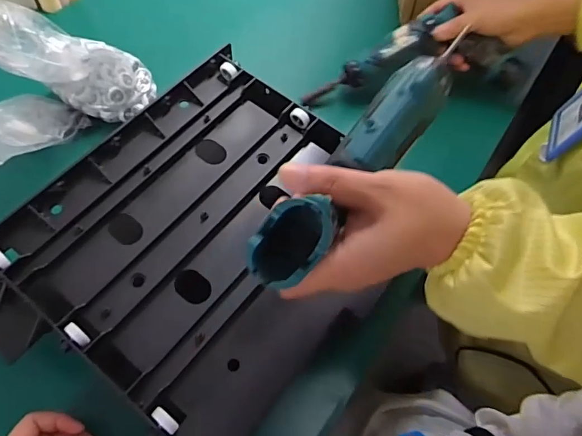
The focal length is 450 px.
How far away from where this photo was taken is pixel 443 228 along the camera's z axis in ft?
0.919

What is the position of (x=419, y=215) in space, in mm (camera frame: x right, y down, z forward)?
(77, -2, 273)

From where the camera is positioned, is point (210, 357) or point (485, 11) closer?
point (210, 357)

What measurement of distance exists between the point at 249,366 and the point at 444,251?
183 millimetres

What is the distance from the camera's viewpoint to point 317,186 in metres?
0.261

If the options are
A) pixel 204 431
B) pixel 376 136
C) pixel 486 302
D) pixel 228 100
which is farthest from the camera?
pixel 228 100

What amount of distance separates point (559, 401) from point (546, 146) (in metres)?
0.245

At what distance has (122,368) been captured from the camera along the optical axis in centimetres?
36.3

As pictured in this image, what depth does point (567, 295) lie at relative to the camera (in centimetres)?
25.4

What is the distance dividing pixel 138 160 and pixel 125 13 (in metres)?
0.481

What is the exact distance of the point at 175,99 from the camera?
479 millimetres

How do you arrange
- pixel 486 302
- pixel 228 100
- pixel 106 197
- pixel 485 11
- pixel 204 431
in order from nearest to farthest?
pixel 486 302 → pixel 204 431 → pixel 106 197 → pixel 228 100 → pixel 485 11

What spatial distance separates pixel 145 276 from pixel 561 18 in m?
0.574

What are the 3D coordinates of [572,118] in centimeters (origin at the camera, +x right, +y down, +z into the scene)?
(26.9, -9.5, 43.4)

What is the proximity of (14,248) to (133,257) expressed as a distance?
10.6 centimetres

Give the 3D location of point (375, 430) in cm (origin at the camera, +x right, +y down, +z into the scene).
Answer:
(10.5, 26.5, 56.3)

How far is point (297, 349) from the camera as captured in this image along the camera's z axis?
396 millimetres

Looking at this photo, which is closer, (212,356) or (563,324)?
(563,324)

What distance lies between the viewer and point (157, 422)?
327 millimetres

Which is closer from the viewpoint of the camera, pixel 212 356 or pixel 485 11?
pixel 212 356

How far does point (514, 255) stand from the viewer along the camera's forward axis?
270 millimetres

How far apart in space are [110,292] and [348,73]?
41.6cm

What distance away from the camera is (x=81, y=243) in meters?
0.402
